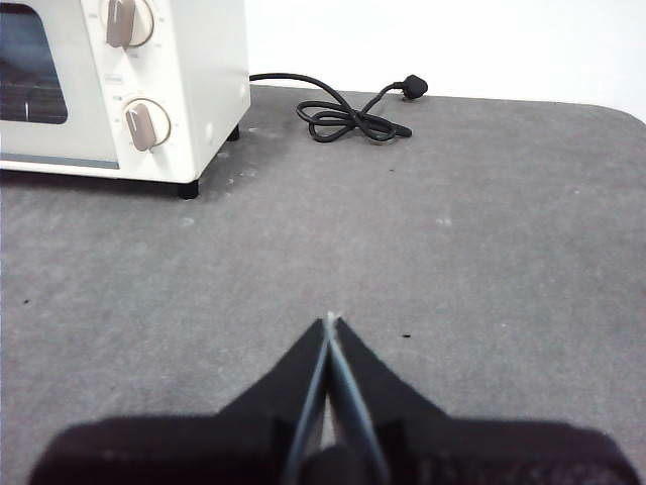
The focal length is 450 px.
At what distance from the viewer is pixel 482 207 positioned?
0.43 metres

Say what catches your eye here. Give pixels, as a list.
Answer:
- black power cord [350,113]

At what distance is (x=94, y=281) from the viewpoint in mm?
315

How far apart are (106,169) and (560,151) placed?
49.6cm

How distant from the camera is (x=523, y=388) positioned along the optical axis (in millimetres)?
258

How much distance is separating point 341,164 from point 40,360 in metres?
0.33

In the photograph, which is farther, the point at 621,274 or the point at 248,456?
the point at 621,274

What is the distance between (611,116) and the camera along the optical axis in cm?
67.0

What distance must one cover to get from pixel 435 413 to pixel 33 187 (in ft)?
1.48

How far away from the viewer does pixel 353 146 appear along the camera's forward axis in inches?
21.13

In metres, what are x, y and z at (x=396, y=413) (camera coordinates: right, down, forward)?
(0.011, 0.030, 0.079)

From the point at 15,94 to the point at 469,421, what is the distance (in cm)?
42.1

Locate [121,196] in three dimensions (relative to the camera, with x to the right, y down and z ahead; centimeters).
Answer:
(-18.9, -4.0, 41.1)

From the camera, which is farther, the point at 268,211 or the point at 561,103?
the point at 561,103

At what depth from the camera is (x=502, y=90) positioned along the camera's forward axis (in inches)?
27.51

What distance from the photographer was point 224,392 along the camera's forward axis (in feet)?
0.81

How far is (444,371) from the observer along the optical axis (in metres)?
0.27

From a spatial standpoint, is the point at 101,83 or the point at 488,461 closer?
the point at 488,461
